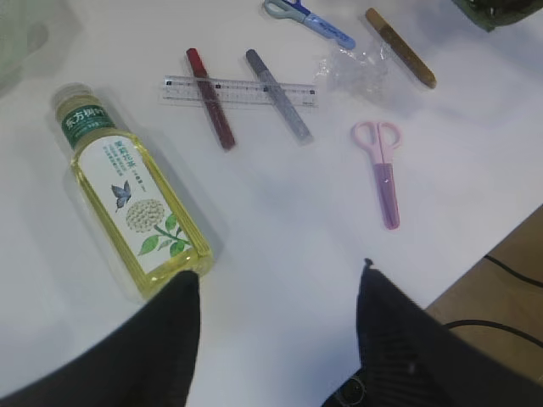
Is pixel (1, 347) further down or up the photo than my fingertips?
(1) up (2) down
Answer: (2) down
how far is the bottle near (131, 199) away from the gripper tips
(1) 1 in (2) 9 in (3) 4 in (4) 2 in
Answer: (2) 9 in
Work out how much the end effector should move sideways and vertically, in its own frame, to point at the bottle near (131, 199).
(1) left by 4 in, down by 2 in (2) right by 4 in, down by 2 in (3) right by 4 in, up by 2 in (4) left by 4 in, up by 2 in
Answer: (1) left by 4 in, down by 2 in
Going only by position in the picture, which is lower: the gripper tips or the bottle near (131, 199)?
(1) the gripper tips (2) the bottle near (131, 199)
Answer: (1) the gripper tips
